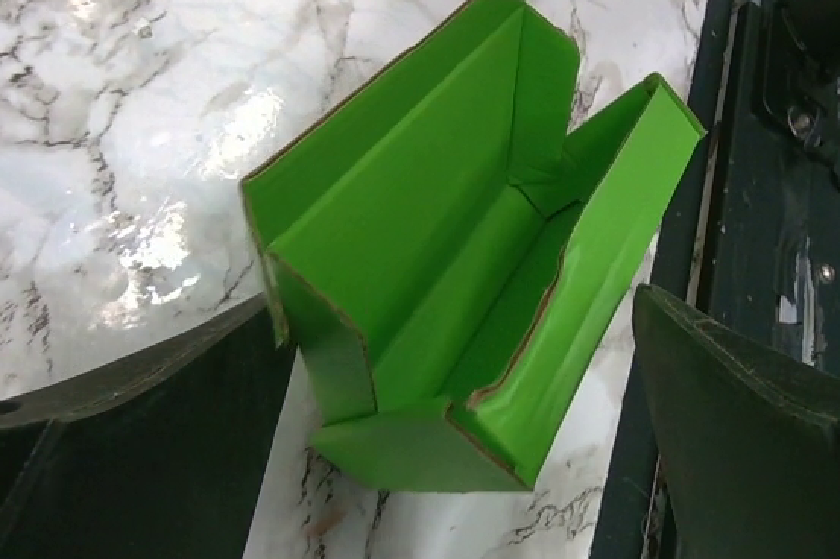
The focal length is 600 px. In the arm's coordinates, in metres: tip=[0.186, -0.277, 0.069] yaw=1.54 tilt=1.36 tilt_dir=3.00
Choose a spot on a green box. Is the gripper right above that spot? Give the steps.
Green box: at (453, 243)
Where the gripper would land: (397, 344)
Error right in the image ≈ 0.015 m
Error up in the image ≈ 0.035 m
Image right, in the arm's axes = (cos(yaw), sin(yaw)) = (cos(1.54), sin(1.54)) = (0.031, 1.000)
Image up, in the arm's axes = (-sin(yaw), cos(yaw)) = (-1.000, 0.031)
Move = error right · image right + error up · image up = 0.015 · (0.031, 1.000) + 0.035 · (-1.000, 0.031) = (-0.035, 0.016) m
Goal = tip + move = (0.186, -0.277) + (-0.035, 0.016) = (0.151, -0.261) m
Length of the move = √((-0.035)² + 0.016²) = 0.038 m
Lined up (within 0.02 m)? 0.038 ≥ 0.02, so no
